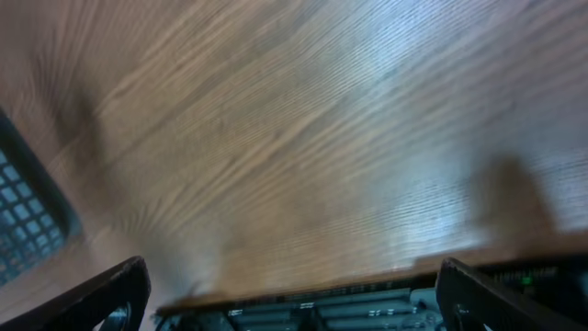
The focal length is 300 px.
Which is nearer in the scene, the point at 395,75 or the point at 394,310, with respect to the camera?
the point at 395,75

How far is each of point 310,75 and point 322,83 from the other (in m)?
0.014

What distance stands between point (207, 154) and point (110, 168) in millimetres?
222

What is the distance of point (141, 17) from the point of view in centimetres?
34.6

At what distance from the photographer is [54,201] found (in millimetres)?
587

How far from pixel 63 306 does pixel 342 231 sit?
0.294 m

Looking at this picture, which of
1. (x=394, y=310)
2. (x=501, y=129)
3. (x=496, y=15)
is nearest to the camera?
(x=496, y=15)

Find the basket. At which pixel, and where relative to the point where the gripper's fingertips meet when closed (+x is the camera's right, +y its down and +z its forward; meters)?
(22, 211), offset (-0.487, 0.052, 0.440)

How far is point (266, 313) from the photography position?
0.440 metres

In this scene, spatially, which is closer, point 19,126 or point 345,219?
point 345,219

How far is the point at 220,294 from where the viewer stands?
1.595 feet

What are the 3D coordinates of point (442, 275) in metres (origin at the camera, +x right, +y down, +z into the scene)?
(0.048, 0.035, 0.095)

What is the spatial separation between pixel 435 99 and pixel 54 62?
0.532 meters

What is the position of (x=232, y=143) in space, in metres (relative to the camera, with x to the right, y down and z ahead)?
(-0.070, -0.024, 0.356)

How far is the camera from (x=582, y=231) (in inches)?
9.15

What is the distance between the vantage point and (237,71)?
0.316 meters

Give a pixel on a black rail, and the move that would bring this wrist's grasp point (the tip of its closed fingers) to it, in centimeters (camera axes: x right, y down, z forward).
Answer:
(349, 308), offset (7.2, 14.2, 26.9)

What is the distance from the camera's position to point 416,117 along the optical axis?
0.838 feet

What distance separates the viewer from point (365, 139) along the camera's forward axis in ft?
0.927
